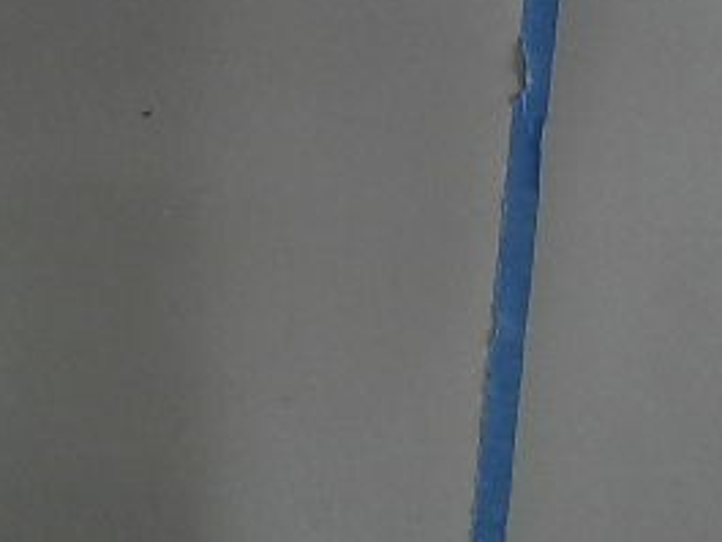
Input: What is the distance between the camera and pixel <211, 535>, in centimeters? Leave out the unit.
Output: 37.2
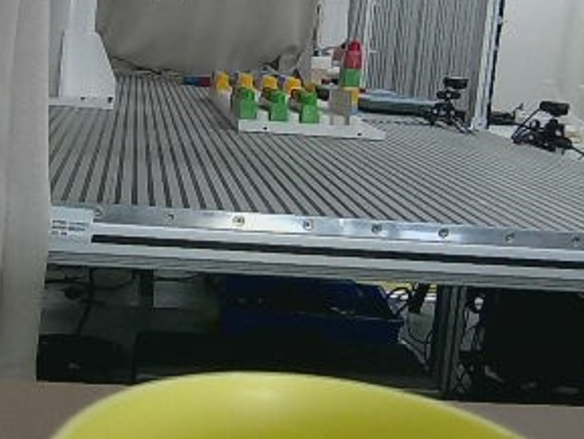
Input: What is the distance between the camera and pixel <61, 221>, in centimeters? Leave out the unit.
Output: 103.8
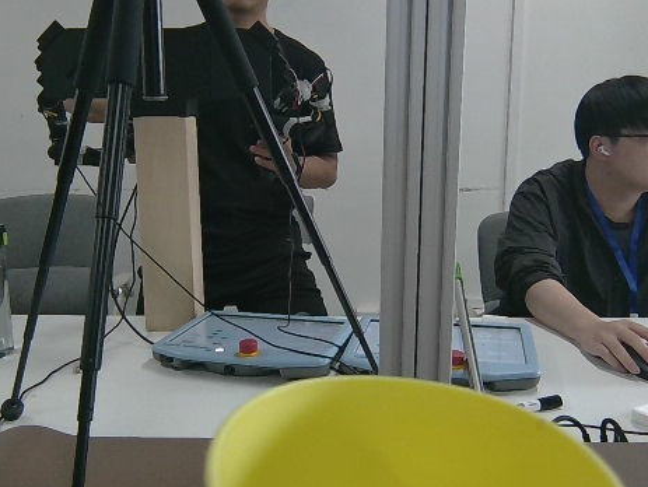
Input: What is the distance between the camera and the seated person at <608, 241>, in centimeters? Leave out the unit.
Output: 145.7
